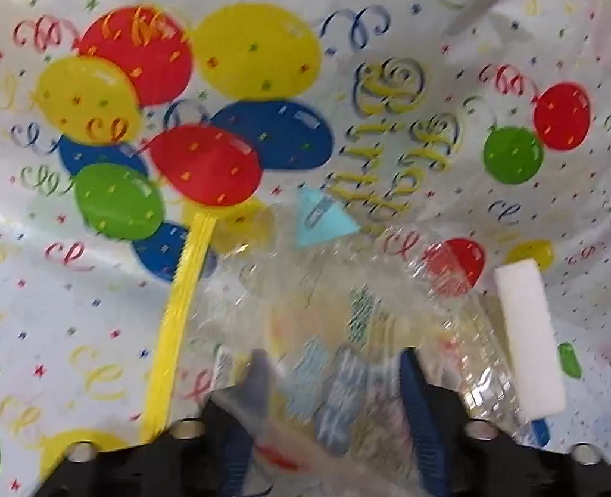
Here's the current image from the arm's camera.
| point (474,70) observed depth | 0.133 meters |
| farther of point (99,65) and point (62,292) | point (62,292) |
| distance camera to point (604,75) | 0.137 meters |
| viewer distance to point (73,242) | 0.174 meters |
